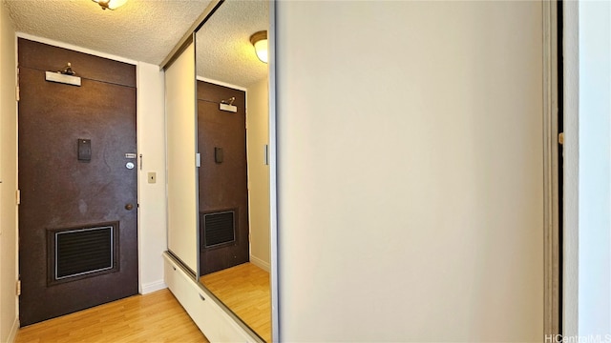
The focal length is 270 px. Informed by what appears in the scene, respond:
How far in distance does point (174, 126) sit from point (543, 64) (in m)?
2.83

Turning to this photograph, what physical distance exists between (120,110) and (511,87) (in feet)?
10.4

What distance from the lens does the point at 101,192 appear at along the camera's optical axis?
2.60 m

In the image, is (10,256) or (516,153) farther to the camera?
(10,256)

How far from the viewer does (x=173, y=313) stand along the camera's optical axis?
7.92ft

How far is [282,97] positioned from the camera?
1.30m

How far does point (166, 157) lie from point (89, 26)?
130 cm

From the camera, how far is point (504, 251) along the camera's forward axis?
2.02ft

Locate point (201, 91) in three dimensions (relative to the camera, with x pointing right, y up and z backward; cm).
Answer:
(-84, 65, -216)

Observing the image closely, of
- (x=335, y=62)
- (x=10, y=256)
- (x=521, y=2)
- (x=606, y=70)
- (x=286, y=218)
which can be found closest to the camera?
(x=606, y=70)

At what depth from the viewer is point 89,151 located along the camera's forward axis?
252 cm

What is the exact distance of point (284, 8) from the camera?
1248mm

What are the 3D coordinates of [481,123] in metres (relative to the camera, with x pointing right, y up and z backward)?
(0.43, 0.12, -0.65)

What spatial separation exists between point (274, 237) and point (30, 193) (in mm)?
2390

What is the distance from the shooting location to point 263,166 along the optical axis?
1.43 m

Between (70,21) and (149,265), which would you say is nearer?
(70,21)

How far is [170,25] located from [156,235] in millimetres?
2096

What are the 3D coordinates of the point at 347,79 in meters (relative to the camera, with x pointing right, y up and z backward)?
(0.15, 0.34, -0.97)

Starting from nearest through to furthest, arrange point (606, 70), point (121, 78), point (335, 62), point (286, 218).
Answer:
point (606, 70)
point (335, 62)
point (286, 218)
point (121, 78)

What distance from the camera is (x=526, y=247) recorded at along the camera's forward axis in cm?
58

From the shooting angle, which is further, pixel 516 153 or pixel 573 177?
pixel 516 153

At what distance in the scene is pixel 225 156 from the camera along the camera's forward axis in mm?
1963

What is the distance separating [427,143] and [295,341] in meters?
1.06
